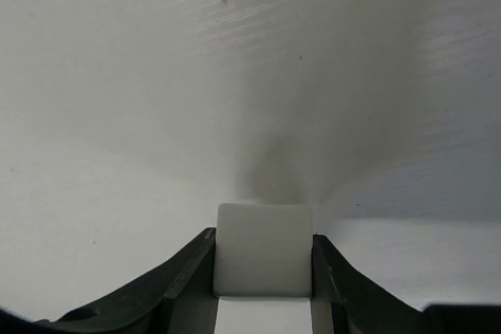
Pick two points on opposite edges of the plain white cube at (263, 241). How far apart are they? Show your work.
Physical span ~ 2.9 cm
Edges: (262, 297), (264, 205)
Span in the image = sqrt((264 - 262)**2 + (297 - 205)**2) = 92 px
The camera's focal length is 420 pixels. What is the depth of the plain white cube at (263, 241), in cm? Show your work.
Distance = focal length * physical span / span in the image = 420 * 2.9 / 92 = 13.2 cm
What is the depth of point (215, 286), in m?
0.125
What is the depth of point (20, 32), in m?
0.130
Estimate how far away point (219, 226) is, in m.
0.132
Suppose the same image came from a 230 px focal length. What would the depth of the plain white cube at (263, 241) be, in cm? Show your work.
Distance = focal length * physical span / span in the image = 230 * 2.9 / 92 = 7.2 cm
